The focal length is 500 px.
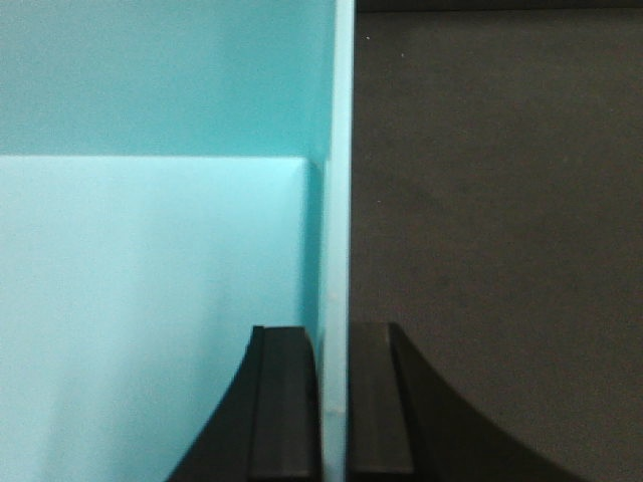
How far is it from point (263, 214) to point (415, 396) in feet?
0.51

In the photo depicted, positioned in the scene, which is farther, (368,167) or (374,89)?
(374,89)

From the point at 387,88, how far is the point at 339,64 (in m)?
0.60

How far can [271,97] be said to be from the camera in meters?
0.24

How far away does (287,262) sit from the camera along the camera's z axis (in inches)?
8.63

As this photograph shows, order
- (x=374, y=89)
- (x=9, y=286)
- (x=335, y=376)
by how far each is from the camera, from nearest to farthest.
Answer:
(x=335, y=376)
(x=9, y=286)
(x=374, y=89)

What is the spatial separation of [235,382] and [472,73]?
0.72 metres

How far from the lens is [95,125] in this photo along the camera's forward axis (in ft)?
0.81

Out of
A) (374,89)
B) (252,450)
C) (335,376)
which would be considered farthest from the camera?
(374,89)

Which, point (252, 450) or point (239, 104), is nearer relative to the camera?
point (252, 450)

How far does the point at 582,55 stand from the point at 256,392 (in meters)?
0.81

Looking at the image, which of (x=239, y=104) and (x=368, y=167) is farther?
(x=368, y=167)

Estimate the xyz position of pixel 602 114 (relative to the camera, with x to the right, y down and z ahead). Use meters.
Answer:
(0.371, -0.146, 0.665)

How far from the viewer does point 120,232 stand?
21.7 cm

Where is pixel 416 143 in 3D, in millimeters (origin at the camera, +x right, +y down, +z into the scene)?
(122, -106, 646)

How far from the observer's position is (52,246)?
21.2cm

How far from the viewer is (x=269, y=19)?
0.638ft

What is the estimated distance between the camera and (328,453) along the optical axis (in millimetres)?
87

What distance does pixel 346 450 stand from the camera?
0.08m

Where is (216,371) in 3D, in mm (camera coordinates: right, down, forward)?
(-44, 61, 207)

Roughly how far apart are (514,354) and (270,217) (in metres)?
0.34

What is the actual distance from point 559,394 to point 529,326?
6.7 centimetres

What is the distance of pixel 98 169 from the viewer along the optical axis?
9.21 inches
